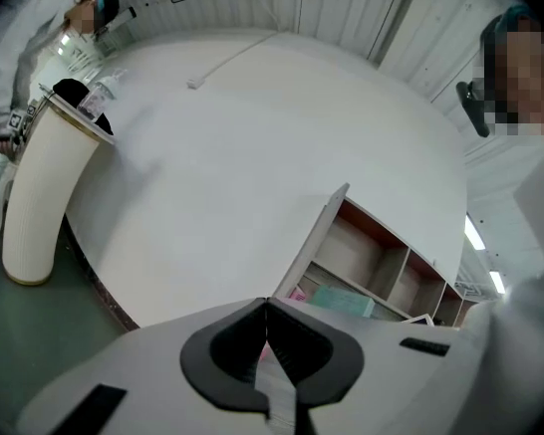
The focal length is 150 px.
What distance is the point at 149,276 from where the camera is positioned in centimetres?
49.3

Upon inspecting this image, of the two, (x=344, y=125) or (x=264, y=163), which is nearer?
(x=264, y=163)

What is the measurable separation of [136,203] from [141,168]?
0.185m

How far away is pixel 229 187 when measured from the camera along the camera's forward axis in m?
0.575

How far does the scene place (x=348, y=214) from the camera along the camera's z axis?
1.664ft

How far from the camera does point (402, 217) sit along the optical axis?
0.574 meters

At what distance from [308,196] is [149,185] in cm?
70.6

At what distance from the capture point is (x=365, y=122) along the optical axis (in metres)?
0.675

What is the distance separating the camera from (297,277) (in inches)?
15.21

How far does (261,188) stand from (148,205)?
509 mm

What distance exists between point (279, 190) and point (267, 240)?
0.645 feet

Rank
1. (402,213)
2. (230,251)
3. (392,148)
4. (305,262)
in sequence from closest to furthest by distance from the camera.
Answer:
(305,262), (230,251), (402,213), (392,148)

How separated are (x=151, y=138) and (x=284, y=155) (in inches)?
28.00

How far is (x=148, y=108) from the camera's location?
2.224ft

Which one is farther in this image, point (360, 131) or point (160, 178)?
point (360, 131)

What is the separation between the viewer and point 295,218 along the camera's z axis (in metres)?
0.557

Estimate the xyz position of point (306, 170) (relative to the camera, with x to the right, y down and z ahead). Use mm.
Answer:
(141, -192, 599)

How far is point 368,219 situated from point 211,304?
0.628m

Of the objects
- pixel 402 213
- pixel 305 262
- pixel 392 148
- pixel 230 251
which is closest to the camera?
pixel 305 262

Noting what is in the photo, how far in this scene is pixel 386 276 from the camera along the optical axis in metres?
0.441

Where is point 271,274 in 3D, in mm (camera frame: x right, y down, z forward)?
(-1, 203, 513)

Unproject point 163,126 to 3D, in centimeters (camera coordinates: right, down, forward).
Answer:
(-57.7, -50.3, 64.1)

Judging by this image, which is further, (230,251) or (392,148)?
(392,148)
